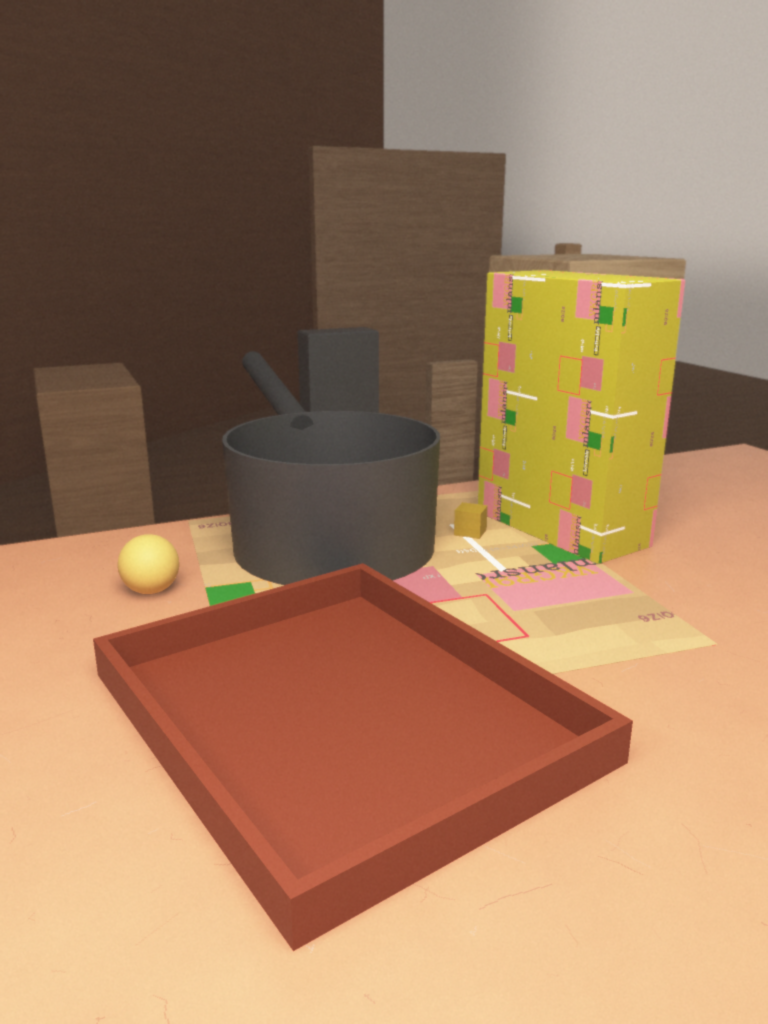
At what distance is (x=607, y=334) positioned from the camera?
1.902 ft

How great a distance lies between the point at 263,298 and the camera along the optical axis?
15.054 ft

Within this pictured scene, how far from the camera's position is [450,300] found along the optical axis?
3467mm

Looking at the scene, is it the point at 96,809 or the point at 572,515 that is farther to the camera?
the point at 572,515

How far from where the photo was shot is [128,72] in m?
3.562

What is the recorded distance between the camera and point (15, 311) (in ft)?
10.850

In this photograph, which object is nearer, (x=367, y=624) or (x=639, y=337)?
(x=367, y=624)

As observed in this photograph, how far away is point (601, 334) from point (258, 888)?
0.438m

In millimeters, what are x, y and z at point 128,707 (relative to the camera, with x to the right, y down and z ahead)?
(-136, 104, 429)

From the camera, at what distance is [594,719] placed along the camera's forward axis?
40.3cm

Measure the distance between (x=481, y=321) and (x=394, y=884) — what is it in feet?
11.201

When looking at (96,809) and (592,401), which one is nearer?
(96,809)

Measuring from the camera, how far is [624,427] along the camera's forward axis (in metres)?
0.601

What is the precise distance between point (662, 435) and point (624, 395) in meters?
0.063

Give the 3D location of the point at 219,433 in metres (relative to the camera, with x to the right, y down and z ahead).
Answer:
(-0.862, -0.411, 4.218)

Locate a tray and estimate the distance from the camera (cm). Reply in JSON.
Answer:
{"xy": [351, 737], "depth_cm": 41.4}

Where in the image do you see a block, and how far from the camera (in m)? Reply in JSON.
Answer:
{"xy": [470, 520], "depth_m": 0.679}

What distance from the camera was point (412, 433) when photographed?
26.89 inches

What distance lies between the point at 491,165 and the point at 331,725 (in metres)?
3.347
